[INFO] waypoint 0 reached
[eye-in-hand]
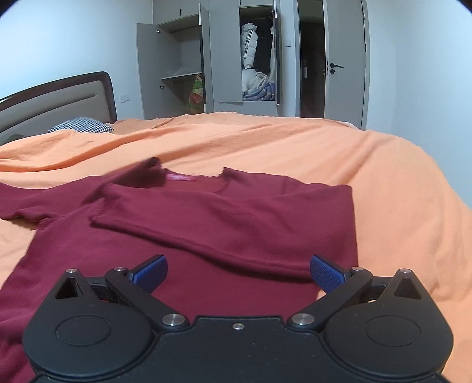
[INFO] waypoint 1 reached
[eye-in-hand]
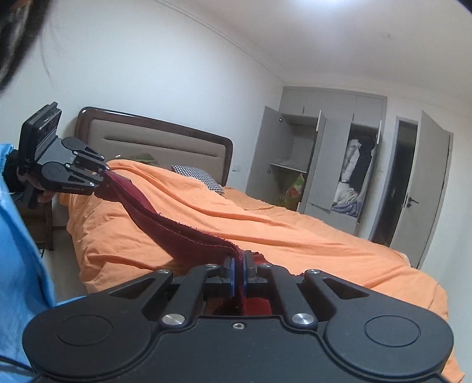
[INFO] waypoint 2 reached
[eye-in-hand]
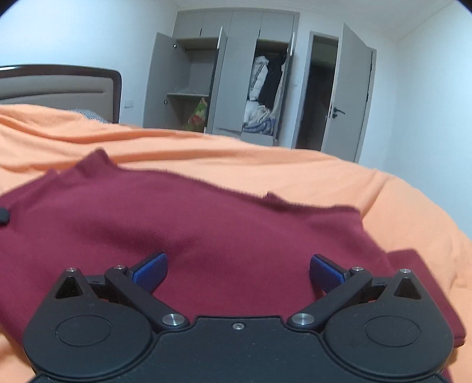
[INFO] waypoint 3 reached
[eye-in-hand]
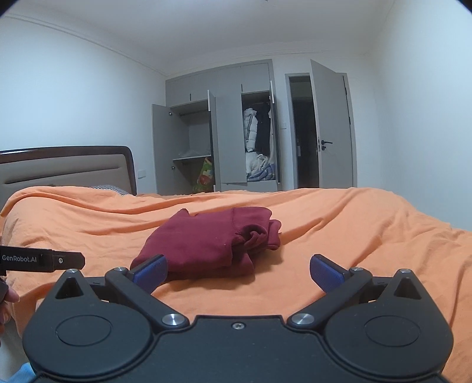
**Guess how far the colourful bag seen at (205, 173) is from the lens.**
3205 mm

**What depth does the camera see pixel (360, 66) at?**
2325 mm

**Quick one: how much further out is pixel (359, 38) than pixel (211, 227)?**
1655 mm

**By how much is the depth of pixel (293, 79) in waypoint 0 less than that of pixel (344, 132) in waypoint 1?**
500 mm

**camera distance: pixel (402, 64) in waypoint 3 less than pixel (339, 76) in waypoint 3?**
yes

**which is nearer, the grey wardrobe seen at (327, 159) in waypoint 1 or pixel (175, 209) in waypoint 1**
pixel (175, 209) in waypoint 1

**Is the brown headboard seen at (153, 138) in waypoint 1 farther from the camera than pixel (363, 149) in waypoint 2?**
no

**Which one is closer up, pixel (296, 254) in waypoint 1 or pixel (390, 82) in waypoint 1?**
pixel (296, 254) in waypoint 1

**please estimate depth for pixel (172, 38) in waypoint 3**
2269 mm

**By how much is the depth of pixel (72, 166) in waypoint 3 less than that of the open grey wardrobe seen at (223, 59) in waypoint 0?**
776 mm

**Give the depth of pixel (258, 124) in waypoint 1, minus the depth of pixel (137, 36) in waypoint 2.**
1290 mm

